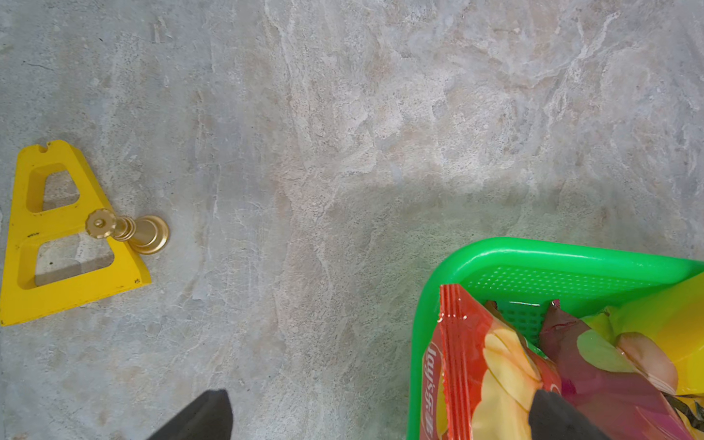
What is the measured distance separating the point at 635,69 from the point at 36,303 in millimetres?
628

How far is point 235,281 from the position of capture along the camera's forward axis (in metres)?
0.291

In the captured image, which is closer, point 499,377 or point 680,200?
point 499,377

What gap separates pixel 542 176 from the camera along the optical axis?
0.329m

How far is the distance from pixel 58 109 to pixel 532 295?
0.444m

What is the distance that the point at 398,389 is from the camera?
288mm

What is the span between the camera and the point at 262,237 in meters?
0.298

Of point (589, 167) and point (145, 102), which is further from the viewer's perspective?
point (589, 167)

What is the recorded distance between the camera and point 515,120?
335 mm

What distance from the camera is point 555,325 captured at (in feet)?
0.927

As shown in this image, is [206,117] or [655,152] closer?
[206,117]

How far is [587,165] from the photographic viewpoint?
335mm

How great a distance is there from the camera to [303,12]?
1.088ft

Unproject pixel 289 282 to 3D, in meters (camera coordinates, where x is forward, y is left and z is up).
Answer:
(0.294, 0.054, -0.052)

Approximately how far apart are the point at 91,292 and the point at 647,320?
43.3cm

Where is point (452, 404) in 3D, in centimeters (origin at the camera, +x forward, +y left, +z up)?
(13.5, -4.3, -7.3)

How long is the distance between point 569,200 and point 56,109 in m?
0.489
